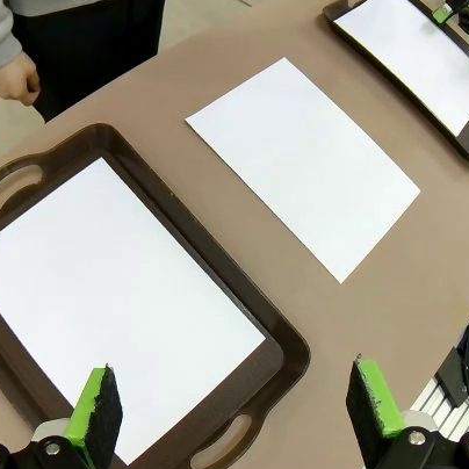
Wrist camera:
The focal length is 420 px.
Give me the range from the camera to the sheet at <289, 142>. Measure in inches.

22.2 inches

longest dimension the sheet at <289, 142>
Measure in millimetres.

292 millimetres

